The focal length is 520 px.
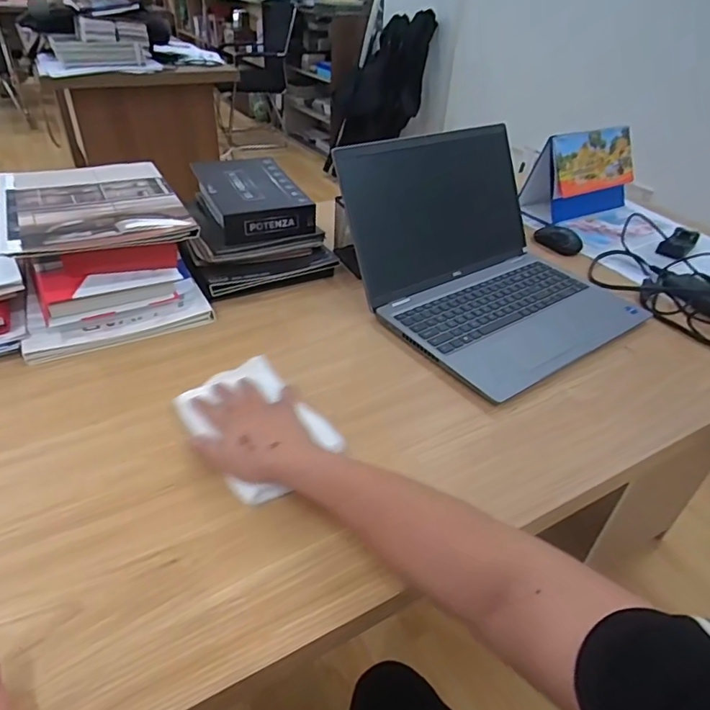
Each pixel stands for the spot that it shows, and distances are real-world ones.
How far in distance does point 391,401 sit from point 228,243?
335mm

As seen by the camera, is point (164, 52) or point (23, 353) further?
point (164, 52)

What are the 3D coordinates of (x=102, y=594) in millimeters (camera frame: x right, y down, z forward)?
(-198, 188, 408)

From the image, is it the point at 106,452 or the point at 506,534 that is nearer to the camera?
the point at 506,534

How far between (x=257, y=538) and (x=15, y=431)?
1.011ft

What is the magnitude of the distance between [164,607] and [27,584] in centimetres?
11.1

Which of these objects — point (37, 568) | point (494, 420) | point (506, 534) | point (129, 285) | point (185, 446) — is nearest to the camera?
point (506, 534)

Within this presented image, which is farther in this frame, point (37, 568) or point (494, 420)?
point (494, 420)

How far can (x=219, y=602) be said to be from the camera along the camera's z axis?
41.2 centimetres

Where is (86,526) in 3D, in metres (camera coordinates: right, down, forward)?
(-0.235, 0.150, 0.455)

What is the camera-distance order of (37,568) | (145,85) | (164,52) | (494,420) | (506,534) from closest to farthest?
(506,534)
(37,568)
(494,420)
(145,85)
(164,52)

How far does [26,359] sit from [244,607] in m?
0.41

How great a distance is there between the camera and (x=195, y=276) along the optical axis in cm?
75.2

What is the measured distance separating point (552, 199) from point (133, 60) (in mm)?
1751

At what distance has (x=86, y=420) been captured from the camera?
0.58 m

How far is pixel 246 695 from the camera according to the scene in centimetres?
102.5

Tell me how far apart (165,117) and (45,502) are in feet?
6.70

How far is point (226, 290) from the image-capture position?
74.7 centimetres

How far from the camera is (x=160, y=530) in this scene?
455 millimetres

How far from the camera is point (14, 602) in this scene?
397mm

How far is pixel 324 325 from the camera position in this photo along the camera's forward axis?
2.413ft

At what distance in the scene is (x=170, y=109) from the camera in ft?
6.93

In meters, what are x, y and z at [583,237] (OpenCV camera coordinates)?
(0.424, -0.218, 0.963)
